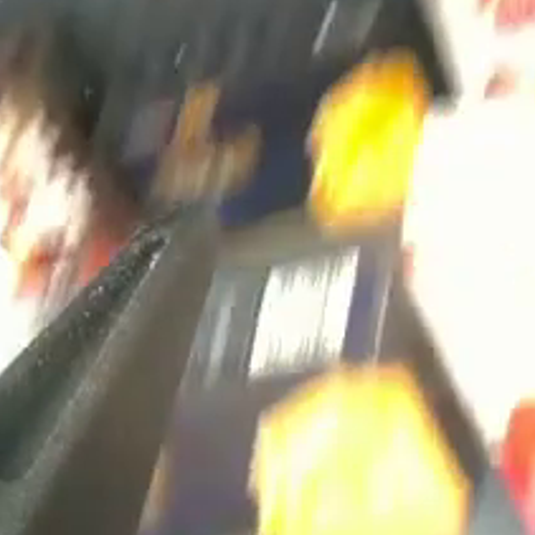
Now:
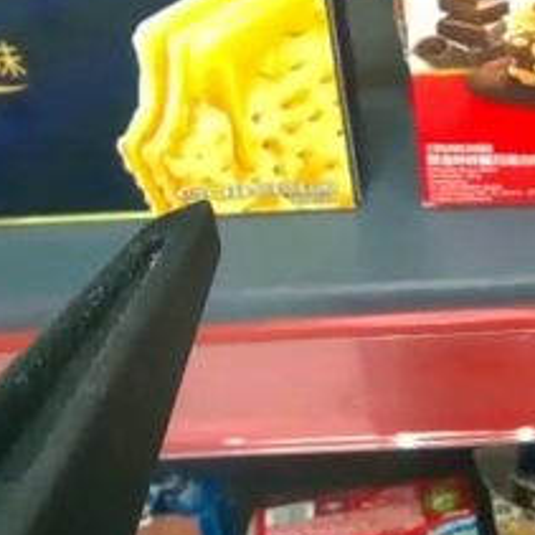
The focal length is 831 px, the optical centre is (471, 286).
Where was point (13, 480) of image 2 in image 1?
on the gripper
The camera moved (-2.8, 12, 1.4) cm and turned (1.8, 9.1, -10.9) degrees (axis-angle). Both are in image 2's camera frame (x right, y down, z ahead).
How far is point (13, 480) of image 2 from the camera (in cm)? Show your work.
Match in image 1: it moves with the camera, so can't triangulate
Depth ≈ 8.0 cm
